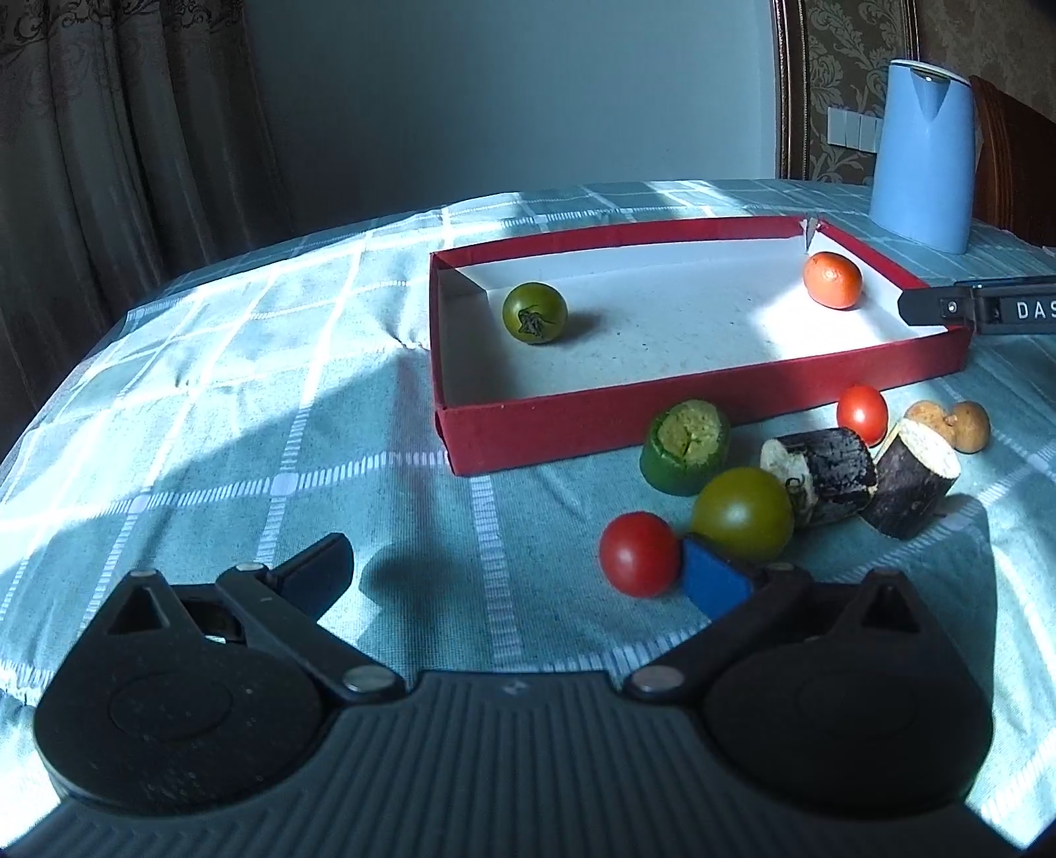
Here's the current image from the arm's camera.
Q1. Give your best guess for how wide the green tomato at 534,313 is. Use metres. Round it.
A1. 0.03 metres.

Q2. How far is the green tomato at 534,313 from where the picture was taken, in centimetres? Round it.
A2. 25 centimetres.

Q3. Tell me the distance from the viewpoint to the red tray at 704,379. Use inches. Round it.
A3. 7 inches.

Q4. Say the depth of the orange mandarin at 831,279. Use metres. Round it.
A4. 0.27 metres.

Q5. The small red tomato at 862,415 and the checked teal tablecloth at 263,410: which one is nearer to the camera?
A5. The small red tomato.

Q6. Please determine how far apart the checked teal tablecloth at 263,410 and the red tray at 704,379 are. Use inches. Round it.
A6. 9 inches.

